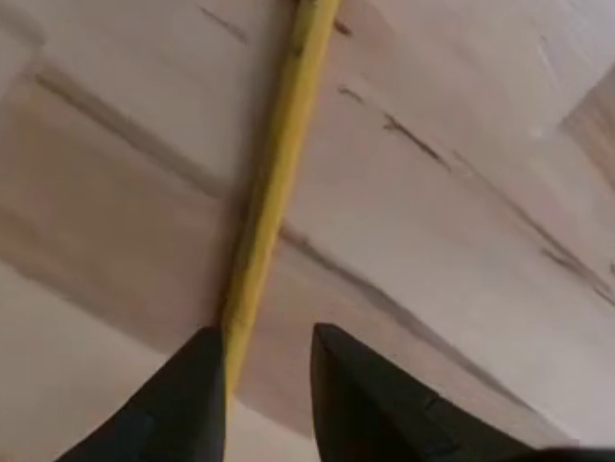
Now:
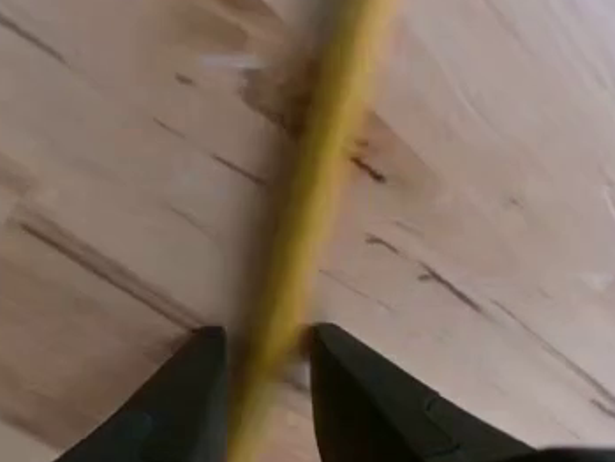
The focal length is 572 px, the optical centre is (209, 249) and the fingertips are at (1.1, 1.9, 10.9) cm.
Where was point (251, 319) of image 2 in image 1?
[251, 183]
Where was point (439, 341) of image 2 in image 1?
[407, 190]
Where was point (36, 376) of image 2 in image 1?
[54, 229]
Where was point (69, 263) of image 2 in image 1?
[80, 116]
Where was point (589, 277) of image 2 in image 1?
[531, 129]
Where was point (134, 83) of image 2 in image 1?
out of view
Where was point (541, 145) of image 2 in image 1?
[481, 3]
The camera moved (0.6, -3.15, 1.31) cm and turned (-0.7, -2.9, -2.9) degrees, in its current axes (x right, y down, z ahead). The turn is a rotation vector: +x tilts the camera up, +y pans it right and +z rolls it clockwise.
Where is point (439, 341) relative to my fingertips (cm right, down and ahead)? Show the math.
Match in image 1: (407, 190)
Lens distortion: small
Without the rotation = (407, 190) rotated by (0.7, 2.9, 2.9) degrees = (443, 193)
Parallax in y = 193 - 341 = -148 px
Pixels from centre = 193 - 249 = -56 px
Depth = (focal length · move down - pixels from centre · move ahead) / parallax = (572 · (-3.15) - (-56) · 1.31) / (-148) = (-1801.8 - (-73.36)) / (-148) = -1728.44 / (-148) = 11.7 cm
Right of the camera = (x - centre x) · depth / focal length = (439 - 209) · 11.7 / 572 = 4.7 cm
Down from the camera = (y - centre y) · depth / focal length = (341 - 249) · 11.7 / 572 = 1.9 cm
Offset = (right, down, depth) - fingertips = (4.7, 1.9, 11.7) - (1.1, 1.9, 10.9) = (3.6, 0.0, 0.8) cm
Between the fingers? maybe
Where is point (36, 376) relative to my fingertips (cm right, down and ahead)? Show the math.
Match in image 1: (54, 229)
Lens distortion: small
Without the rotation = (54, 229) rotated by (0.7, 2.9, 2.9) degrees = (86, 215)
Parallax in y = 215 - 376 = -161 px
Pixels from centre = 215 - 249 = -34 px
Depth = (focal length · move down - pixels from centre · move ahead) / parallax = (572 · (-3.15) - (-34) · 1.31) / (-161) = (-1801.8 - (-44.54)) / (-161) = -1757.26 / (-161) = 10.9 cm
Right of the camera = (x - centre x) · depth / focal length = (36 - 209) · 10.9 / 572 = -3.3 cm
Down from the camera = (y - centre y) · depth / focal length = (376 - 249) · 10.9 / 572 = 2.4 cm
Offset = (right, down, depth) - fingertips = (-3.3, 2.4, 10.9) - (1.1, 1.9, 10.9) = (-4.4, 0.5, 0.0) cm
Between the fingers? maybe
